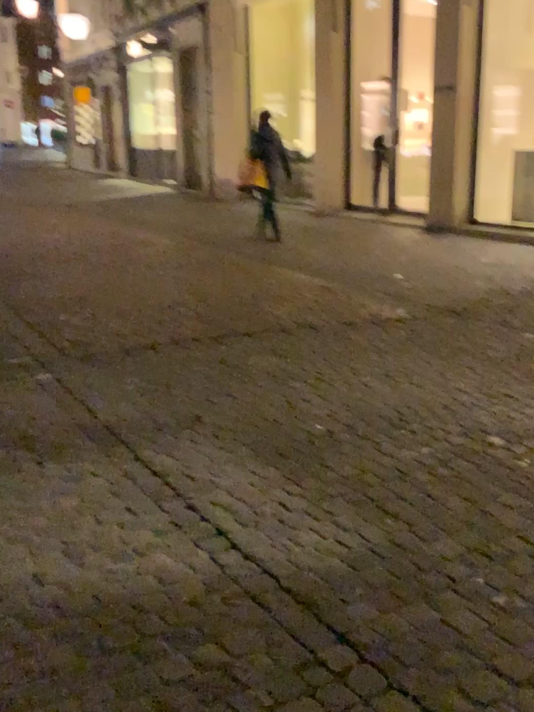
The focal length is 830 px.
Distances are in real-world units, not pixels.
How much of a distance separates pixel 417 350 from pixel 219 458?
6.30 ft

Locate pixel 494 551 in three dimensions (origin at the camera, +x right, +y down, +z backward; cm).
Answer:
(70, 60, -253)

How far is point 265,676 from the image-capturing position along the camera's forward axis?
6.57 feet

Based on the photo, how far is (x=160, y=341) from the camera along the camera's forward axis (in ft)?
16.4

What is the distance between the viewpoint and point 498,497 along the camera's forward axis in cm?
290

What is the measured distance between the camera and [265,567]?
8.24 feet

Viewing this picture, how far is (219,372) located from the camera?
443 cm

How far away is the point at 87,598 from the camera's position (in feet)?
7.68

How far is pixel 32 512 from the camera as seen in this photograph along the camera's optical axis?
289 centimetres

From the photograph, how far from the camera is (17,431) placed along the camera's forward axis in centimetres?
366

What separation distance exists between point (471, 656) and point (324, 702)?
0.41 meters

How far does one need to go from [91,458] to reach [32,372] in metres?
1.27

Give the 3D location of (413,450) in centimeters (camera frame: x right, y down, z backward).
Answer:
(59, 38, -334)

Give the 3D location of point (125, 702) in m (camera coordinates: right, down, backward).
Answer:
(-0.32, 0.79, -1.90)

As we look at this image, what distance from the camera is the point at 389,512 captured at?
2818 mm
